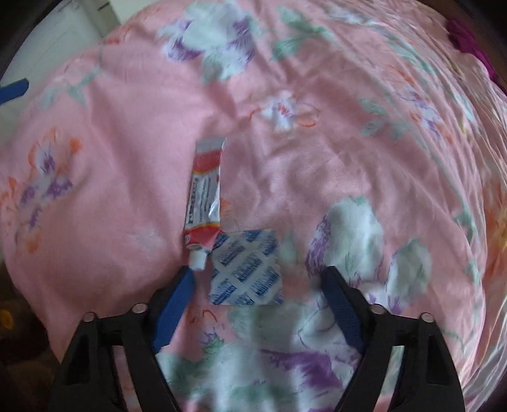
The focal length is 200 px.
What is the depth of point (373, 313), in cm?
6.3
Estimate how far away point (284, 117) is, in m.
0.137
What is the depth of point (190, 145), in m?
0.129
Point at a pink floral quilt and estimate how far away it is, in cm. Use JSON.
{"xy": [133, 177], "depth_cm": 11.7}
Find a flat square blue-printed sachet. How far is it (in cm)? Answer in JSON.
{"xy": [246, 269], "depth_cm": 10.8}
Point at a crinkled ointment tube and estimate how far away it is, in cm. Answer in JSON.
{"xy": [204, 196], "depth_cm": 11.7}
